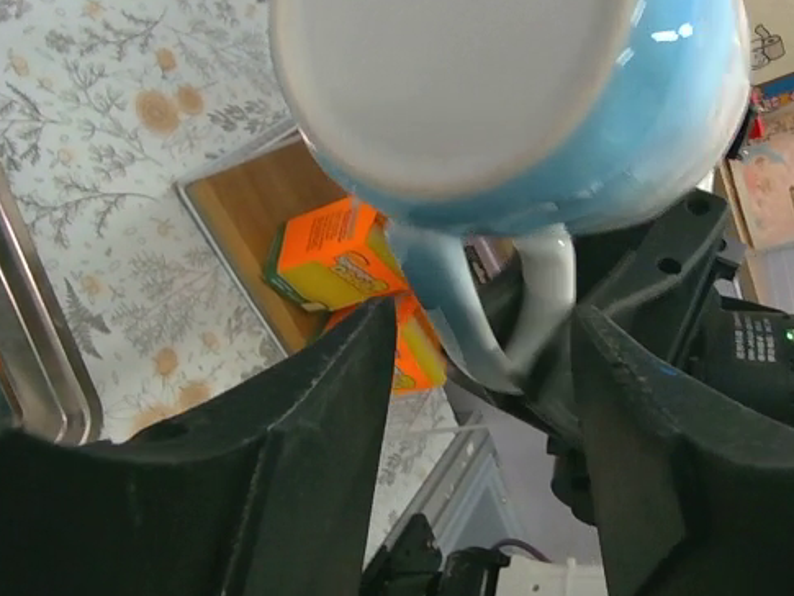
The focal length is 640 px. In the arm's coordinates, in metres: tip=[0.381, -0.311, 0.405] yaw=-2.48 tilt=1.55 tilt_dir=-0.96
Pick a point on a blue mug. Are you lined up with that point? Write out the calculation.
Blue mug: pixel (511, 43)
Where the gripper would land if lowered straight down: (467, 318)
Offset right in the image ≈ -0.056 m, after correcting for the viewing angle (in raw pixels, the point is right of the landing spot)
Offset up in the image ≈ 0.011 m
Image right, in the arm's axes = (cos(yaw), sin(yaw)) = (cos(-2.48), sin(-2.48)) = (-0.789, -0.614)
Image up, in the arm's axes = (-sin(yaw), cos(yaw)) = (0.614, -0.789)
Move = offset right × image right + offset up × image up = -0.056 × (-0.789, -0.614) + 0.011 × (0.614, -0.789) = (0.051, 0.026) m
Target = tip + move = (0.381, -0.311) + (0.051, 0.026) = (0.432, -0.285) m
Distance to move = √(0.051² + 0.026²) = 0.057 m
Lined up (within 0.02 m)? 0.057 ≥ 0.02, so no
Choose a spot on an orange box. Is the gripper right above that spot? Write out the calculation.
Orange box: pixel (329, 262)
Where the gripper would land if lowered straight down: (467, 318)
Offset right in the image ≈ 0.225 m, after correcting for the viewing angle (in raw pixels, the point is left of the landing spot)
Offset up in the image ≈ 0.240 m
Image right, in the arm's axes = (cos(yaw), sin(yaw)) = (cos(-2.48), sin(-2.48)) = (-0.789, -0.614)
Image up, in the arm's axes = (-sin(yaw), cos(yaw)) = (0.614, -0.789)
Move = offset right × image right + offset up × image up = 0.225 × (-0.789, -0.614) + 0.240 × (0.614, -0.789) = (-0.030, -0.328) m
Target = tip + move = (0.381, -0.311) + (-0.030, -0.328) = (0.351, -0.639) m
Distance to move = √((-0.030)² + (-0.328)²) = 0.329 m
Lined up (within 0.02 m)? 0.329 ≥ 0.02, so no
